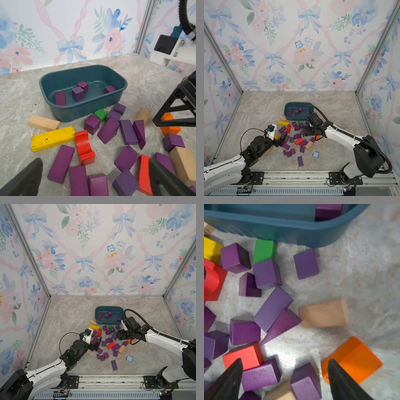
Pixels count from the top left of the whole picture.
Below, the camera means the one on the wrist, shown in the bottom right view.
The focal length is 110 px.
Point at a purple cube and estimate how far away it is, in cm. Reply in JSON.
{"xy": [305, 380], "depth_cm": 13.7}
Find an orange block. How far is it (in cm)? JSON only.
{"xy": [353, 359], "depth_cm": 12.5}
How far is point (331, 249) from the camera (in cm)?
15.5
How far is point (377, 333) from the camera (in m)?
0.14
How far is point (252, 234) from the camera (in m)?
0.16
